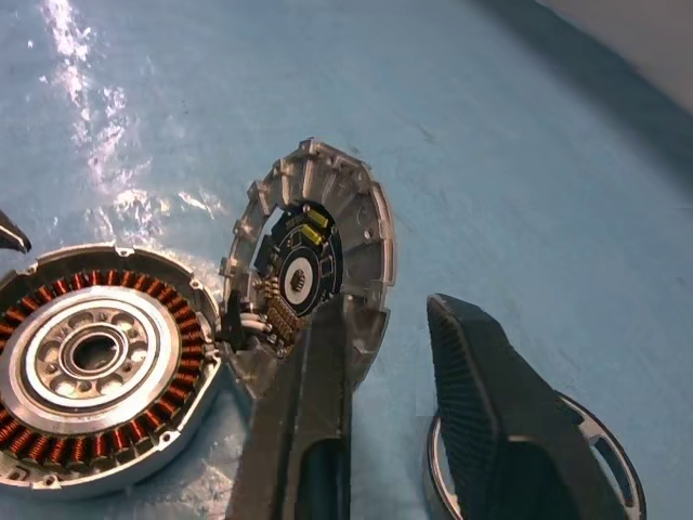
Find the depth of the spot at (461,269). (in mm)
272 millimeters

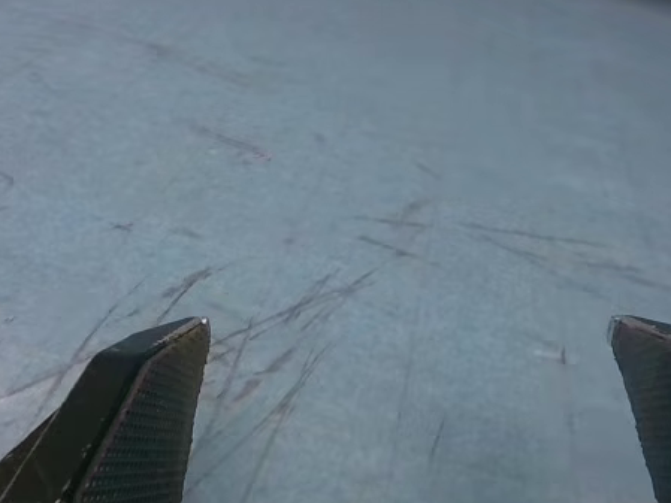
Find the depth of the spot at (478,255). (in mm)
174 millimeters

